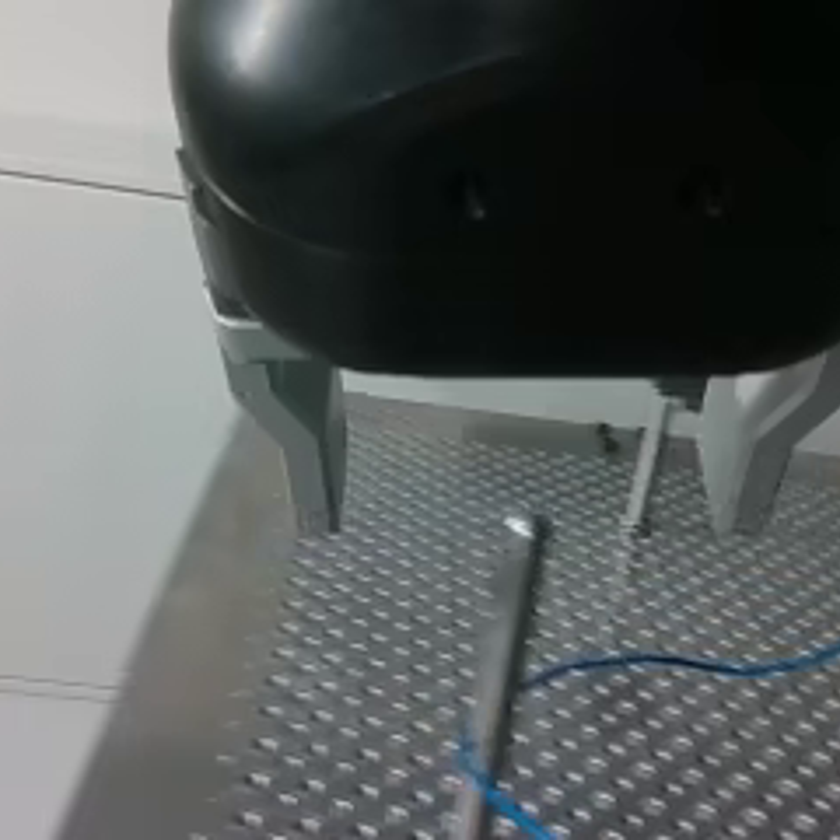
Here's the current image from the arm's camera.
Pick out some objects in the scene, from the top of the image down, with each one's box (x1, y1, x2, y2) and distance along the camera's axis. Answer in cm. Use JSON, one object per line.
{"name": "silver metal rod", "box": [623, 399, 676, 536], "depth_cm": 62.6}
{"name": "silver metal rod", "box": [452, 514, 550, 840], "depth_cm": 26.9}

